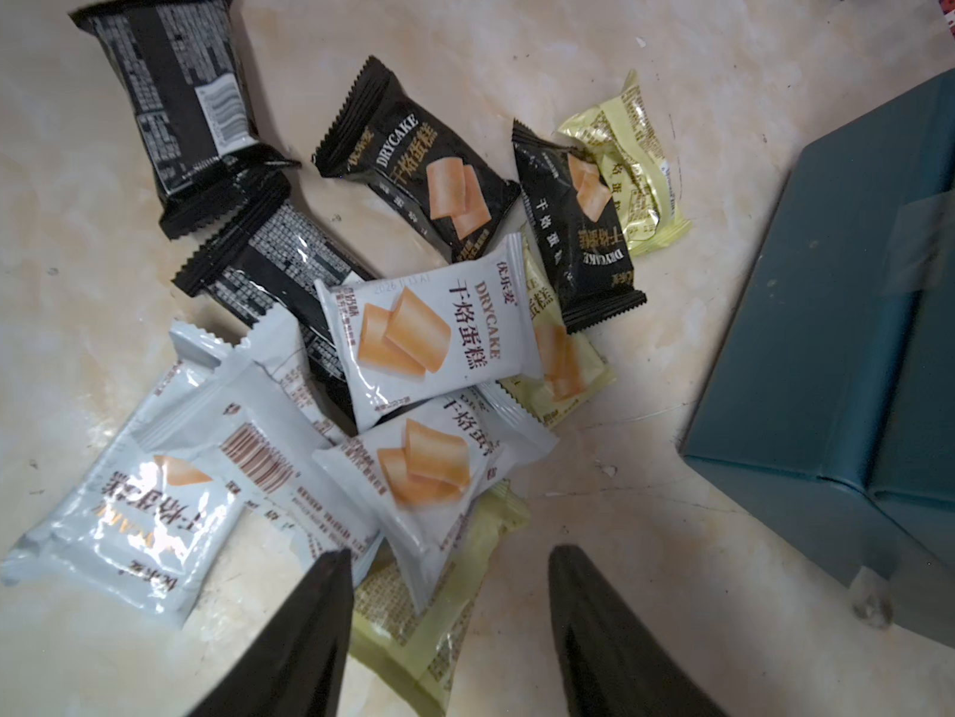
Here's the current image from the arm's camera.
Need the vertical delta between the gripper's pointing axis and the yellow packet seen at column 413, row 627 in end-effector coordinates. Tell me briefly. Approximately 5.4 cm down.
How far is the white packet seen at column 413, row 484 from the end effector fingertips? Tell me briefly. Approximately 3.8 cm.
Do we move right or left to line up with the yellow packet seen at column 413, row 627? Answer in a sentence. I'm going with left.
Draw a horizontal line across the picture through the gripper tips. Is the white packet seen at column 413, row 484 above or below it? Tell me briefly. The white packet seen at column 413, row 484 appears above the gripper tips in the picture.
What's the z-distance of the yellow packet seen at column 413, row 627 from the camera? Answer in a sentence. I'd say 13.9 cm.
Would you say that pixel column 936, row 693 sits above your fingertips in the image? No.
